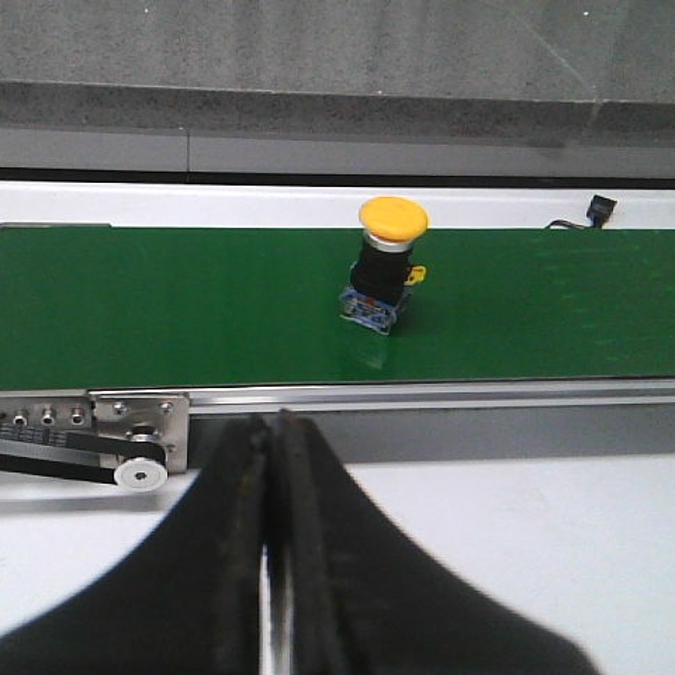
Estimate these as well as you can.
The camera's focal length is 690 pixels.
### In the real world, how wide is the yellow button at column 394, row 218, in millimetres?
38 mm

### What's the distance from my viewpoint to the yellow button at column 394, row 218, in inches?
15.1 in

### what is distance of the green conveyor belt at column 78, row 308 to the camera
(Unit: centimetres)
40.7 cm

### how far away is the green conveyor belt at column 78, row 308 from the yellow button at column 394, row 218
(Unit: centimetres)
19.1 cm

